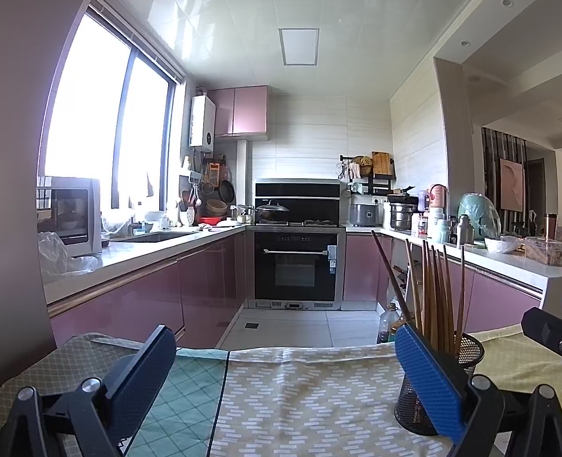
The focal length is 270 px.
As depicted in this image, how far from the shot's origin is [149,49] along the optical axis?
1.552 metres

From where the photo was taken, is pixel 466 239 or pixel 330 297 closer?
pixel 466 239

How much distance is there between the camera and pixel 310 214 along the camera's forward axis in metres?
2.774

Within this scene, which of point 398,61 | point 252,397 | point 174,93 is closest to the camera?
point 252,397

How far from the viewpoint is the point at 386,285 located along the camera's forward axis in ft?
7.232

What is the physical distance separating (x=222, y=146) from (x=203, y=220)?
1.002m

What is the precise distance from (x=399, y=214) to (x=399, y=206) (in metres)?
0.066

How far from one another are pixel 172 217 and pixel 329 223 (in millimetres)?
1488

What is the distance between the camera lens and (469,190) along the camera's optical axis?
1.629 meters

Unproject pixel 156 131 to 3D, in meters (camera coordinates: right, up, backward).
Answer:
(-1.076, 0.855, -2.104)

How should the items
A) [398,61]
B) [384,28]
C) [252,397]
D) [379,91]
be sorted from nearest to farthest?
[252,397], [384,28], [398,61], [379,91]

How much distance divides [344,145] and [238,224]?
1.457 meters

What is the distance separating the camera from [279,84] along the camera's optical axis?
2620mm

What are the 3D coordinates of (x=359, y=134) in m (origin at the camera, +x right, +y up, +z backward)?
(0.867, 1.068, -2.859)

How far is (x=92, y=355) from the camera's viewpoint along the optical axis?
0.315 meters

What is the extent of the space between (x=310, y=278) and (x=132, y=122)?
199.6 cm

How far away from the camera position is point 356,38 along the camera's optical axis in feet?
5.450

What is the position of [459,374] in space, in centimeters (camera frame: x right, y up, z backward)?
(5.9, -4.7, -6.6)

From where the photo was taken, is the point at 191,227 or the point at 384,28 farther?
the point at 191,227

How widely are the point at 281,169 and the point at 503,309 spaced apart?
255.2 centimetres

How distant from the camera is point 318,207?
2783 millimetres

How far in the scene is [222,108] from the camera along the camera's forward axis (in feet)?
8.766

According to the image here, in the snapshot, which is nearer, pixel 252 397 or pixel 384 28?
pixel 252 397
